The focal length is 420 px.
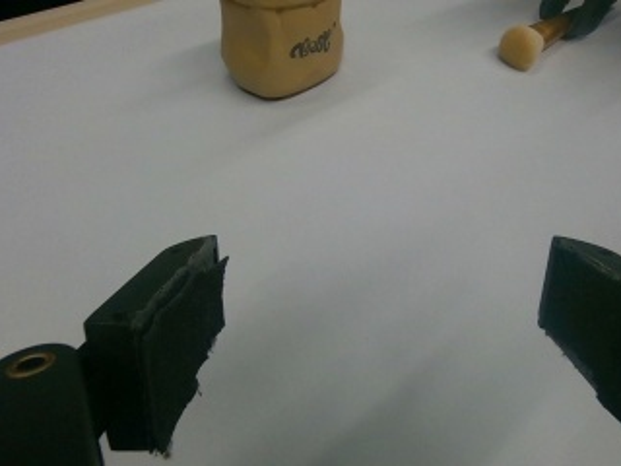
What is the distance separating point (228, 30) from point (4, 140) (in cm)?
15.2

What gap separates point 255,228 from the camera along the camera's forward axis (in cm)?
22.1

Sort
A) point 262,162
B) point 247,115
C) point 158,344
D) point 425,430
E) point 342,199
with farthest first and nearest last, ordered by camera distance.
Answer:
point 247,115 > point 262,162 > point 342,199 > point 425,430 > point 158,344

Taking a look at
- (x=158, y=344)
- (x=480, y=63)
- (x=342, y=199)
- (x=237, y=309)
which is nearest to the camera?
(x=158, y=344)

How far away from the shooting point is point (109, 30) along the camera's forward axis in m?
0.354

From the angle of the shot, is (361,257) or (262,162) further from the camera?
(262,162)

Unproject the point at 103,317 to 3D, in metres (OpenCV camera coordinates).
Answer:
(-0.032, 0.013, 0.068)

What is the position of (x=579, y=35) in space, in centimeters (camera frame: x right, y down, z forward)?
(22.6, -16.6, 33.4)

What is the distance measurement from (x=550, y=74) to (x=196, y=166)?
26.7cm

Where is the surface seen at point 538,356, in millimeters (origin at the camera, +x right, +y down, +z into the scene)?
(97, 52, 170)

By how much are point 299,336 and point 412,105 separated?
18.2cm

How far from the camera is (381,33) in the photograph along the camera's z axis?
0.347 meters

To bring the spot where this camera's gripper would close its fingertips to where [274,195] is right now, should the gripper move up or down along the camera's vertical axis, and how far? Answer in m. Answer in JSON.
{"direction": "up", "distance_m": 0.028}

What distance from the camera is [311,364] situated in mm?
174

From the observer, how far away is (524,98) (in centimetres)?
28.8

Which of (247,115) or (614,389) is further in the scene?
(247,115)

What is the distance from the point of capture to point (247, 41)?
263 millimetres

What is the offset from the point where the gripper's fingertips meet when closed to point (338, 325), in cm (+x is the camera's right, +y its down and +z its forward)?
(-0.7, 3.3, 7.2)

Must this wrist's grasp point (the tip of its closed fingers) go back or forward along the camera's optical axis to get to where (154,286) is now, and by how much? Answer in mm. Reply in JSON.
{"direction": "back", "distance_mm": 37}

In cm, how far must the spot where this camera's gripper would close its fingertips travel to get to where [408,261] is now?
9.7

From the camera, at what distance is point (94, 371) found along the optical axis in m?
0.069

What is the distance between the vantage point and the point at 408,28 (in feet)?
1.156

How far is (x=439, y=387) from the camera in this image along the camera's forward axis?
0.165 m

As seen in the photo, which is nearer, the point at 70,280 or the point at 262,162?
the point at 70,280

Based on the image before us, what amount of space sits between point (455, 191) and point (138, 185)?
17.8 centimetres

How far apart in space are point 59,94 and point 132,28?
0.096 metres

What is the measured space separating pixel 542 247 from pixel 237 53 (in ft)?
0.708
